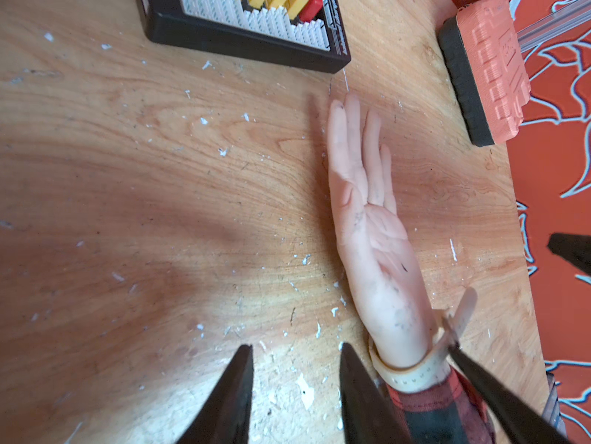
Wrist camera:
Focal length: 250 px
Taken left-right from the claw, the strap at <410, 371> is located 8 cm right.
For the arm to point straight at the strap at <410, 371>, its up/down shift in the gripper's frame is 7 cm down.
